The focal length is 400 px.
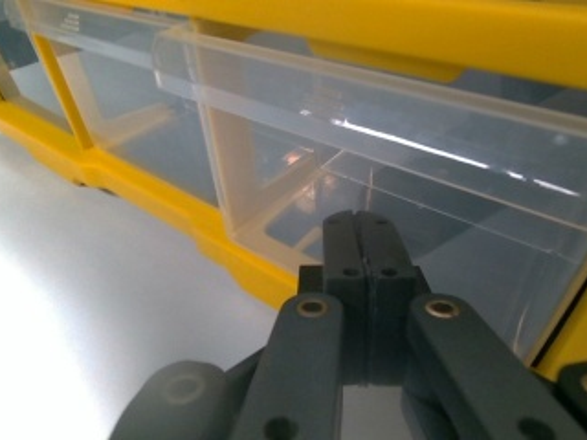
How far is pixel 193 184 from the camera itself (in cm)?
18.7

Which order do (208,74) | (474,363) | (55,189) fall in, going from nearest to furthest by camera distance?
(474,363) → (208,74) → (55,189)

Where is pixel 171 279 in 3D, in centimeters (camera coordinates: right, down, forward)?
(-5.5, 2.7, 18.5)

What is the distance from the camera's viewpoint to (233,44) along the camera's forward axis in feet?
0.36

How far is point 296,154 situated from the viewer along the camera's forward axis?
12.0 cm

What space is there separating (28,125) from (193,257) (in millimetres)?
158

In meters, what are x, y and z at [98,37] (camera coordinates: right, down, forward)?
(-0.069, -0.065, 0.145)

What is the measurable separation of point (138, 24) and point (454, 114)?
114mm

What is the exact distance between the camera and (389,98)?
0.227 feet

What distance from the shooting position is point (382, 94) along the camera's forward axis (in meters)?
0.07

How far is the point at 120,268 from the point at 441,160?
16.8 cm

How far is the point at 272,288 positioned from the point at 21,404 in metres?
0.09

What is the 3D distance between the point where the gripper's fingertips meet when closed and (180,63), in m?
0.08

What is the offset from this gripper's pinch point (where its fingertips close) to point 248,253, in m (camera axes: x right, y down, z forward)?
(-0.034, 0.007, 0.051)

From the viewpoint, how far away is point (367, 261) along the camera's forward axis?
0.282ft

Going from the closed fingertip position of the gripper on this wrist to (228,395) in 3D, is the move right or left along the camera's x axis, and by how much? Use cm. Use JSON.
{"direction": "left", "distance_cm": 2.6}

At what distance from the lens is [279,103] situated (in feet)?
0.35

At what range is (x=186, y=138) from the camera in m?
0.17

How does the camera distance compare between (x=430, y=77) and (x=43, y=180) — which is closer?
(x=430, y=77)

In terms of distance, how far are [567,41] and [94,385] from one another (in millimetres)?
168

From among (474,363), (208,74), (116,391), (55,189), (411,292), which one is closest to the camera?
(474,363)

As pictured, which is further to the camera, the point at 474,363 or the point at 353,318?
the point at 353,318

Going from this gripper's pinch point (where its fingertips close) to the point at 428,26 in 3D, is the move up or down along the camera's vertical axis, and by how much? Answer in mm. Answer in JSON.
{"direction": "up", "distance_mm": 43}

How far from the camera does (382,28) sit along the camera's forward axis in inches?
3.14

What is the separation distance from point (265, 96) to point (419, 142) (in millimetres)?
55

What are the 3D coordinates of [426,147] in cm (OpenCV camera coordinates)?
(2.3, -1.2, 6.6)

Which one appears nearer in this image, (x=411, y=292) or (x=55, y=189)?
(x=411, y=292)
